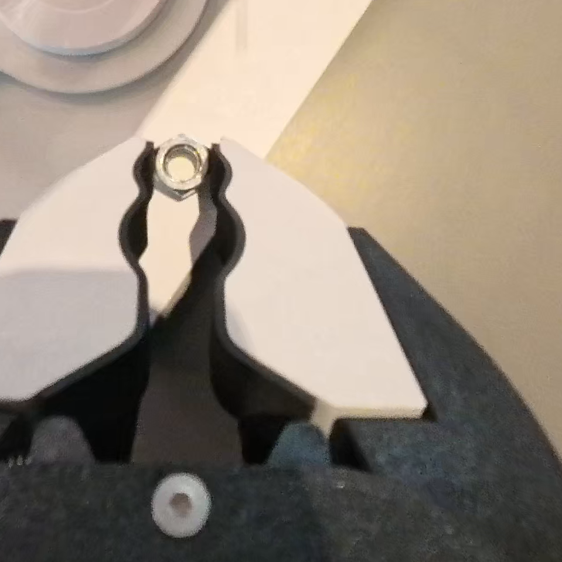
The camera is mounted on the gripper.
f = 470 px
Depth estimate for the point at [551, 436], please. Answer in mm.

165 mm

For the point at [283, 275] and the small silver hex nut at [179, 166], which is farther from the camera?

the small silver hex nut at [179, 166]

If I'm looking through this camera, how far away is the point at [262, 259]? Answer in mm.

88 mm

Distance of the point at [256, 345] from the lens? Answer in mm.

75 mm

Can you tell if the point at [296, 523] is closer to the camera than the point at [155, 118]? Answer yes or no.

yes

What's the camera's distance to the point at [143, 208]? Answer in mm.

97 mm

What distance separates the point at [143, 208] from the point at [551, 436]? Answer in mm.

135 mm

